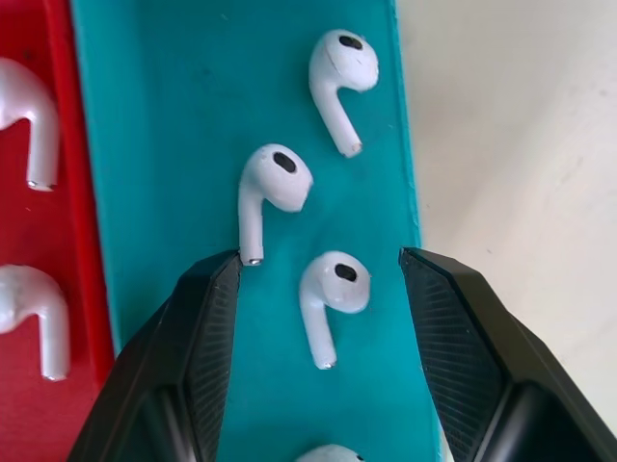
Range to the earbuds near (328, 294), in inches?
4.1 inches
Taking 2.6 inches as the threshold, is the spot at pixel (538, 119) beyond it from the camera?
yes
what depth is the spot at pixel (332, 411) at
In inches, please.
4.4 inches
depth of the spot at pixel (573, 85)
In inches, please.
4.9 inches
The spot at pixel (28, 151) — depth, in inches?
4.2 inches
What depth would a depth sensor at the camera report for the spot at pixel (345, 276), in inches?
4.1 inches
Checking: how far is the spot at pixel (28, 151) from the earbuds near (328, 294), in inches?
3.7 inches
